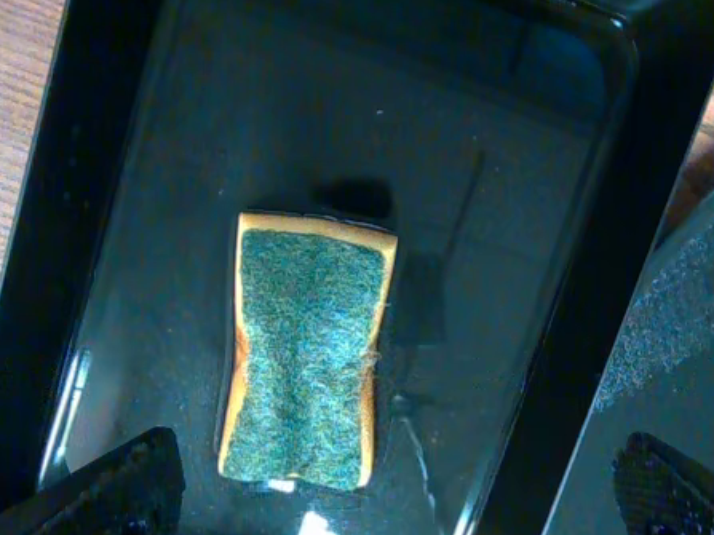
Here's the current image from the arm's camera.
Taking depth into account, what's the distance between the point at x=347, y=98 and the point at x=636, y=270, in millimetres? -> 118 millimetres
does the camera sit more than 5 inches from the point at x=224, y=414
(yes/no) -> yes
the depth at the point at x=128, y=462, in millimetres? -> 81 millimetres
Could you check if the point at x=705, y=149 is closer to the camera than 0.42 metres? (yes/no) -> yes
